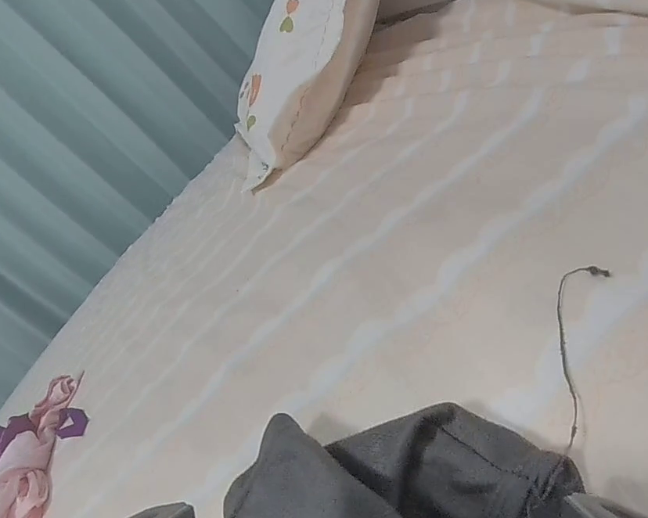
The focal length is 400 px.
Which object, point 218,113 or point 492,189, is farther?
point 218,113

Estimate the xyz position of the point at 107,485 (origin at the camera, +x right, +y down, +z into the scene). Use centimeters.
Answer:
(-18.7, 18.3, 28.9)

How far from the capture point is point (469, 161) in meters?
0.25

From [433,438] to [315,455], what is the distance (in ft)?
0.14

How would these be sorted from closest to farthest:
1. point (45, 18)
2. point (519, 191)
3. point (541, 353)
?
point (541, 353) → point (519, 191) → point (45, 18)

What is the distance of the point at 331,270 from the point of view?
0.27 m

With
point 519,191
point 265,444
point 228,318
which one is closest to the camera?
point 265,444

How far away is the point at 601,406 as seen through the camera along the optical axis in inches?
4.10

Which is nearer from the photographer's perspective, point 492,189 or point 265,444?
point 265,444

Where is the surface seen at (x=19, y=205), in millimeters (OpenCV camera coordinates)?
(-1146, -224, 1344)

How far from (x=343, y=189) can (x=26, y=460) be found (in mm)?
499

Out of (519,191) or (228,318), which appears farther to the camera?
(228,318)

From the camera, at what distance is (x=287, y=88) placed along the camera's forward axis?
0.47 meters

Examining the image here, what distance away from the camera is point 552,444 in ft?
0.35

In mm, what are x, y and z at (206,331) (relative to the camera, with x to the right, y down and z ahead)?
(-102, 61, 341)

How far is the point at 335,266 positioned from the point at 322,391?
0.10m

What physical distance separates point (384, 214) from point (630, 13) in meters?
0.24

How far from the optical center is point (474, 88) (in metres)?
0.32

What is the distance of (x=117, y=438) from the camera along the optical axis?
334 millimetres

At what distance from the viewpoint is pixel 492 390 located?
13.5cm

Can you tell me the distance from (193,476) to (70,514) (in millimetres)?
215

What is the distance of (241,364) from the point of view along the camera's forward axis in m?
0.27

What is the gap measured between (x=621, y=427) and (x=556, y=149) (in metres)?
0.16
